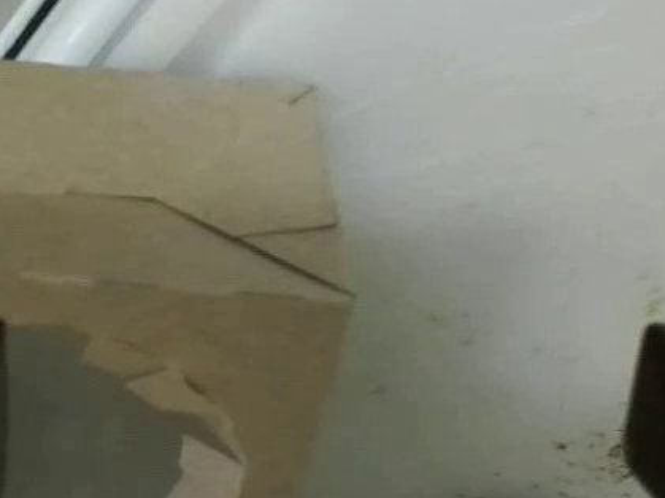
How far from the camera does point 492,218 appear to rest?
29.7 centimetres

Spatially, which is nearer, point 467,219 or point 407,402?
point 467,219

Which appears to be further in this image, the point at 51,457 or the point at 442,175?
the point at 442,175

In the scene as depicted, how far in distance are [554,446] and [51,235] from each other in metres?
0.194

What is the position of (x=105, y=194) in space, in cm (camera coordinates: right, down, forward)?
(-4.4, -1.1, 22.2)

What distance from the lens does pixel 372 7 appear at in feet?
0.840

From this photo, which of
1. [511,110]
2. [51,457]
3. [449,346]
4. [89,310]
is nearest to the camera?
[89,310]

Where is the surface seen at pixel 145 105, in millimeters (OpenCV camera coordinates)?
(-40, -31, 248)

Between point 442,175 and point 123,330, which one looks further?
point 442,175

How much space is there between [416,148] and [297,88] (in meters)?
0.035

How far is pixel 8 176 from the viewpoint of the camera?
0.220 m

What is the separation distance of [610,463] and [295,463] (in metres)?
0.158

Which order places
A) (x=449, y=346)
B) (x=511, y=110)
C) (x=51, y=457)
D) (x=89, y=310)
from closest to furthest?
(x=89, y=310) < (x=51, y=457) < (x=511, y=110) < (x=449, y=346)

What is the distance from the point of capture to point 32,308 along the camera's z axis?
0.654 feet

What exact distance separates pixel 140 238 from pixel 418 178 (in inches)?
3.67

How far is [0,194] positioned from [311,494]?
0.172 meters

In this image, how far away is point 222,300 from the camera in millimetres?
204

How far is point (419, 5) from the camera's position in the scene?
258 millimetres

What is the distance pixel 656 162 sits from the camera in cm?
29.4

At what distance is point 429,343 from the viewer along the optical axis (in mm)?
322

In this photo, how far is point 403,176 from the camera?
11.25 inches

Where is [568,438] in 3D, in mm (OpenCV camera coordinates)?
(65, 54, 353)

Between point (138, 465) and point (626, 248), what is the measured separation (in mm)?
142
